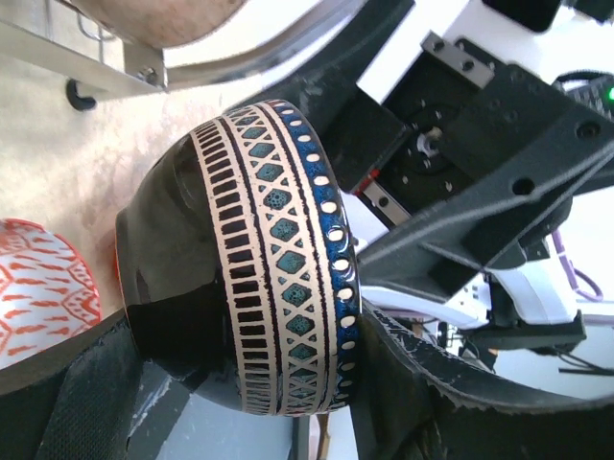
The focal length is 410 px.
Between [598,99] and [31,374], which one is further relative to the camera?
[598,99]

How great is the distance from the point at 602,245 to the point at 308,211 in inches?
30.78

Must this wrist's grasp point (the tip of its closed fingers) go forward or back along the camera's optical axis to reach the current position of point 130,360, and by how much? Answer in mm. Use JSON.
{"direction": "back", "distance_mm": 29}

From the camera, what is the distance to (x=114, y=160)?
0.31m

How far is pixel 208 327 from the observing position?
4.02 inches

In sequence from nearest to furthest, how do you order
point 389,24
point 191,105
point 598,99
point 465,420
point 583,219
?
point 465,420
point 389,24
point 598,99
point 191,105
point 583,219

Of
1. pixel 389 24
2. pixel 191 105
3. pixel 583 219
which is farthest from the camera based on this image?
pixel 583 219

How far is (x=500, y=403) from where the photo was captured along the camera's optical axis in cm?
5.9

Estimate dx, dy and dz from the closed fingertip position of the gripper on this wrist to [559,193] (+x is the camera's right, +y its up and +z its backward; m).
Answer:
(0.122, 0.041, -0.028)

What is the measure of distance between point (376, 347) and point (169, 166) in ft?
0.25

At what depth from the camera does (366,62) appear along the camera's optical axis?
0.22 m

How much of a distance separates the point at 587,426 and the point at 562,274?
16.00 inches

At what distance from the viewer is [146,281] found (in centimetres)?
11.0

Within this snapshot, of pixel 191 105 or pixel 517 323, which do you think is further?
pixel 517 323

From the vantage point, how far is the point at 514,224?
184 mm

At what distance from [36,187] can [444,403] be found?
0.858 ft

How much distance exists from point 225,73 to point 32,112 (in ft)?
0.40

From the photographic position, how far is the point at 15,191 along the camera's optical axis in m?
0.23

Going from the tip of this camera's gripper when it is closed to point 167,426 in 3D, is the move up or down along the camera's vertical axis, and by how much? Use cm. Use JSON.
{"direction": "down", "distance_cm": 15.8}

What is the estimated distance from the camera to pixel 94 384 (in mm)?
94

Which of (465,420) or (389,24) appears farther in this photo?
(389,24)

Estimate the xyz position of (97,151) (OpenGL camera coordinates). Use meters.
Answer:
(-0.157, 0.058, -0.295)

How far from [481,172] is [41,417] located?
0.19 m

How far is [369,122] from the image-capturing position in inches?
8.93

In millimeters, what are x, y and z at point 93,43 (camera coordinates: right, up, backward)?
(-157, 137, -290)

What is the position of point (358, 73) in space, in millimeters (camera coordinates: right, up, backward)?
(26, 82, -218)

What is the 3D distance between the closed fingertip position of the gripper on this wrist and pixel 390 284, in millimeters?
63
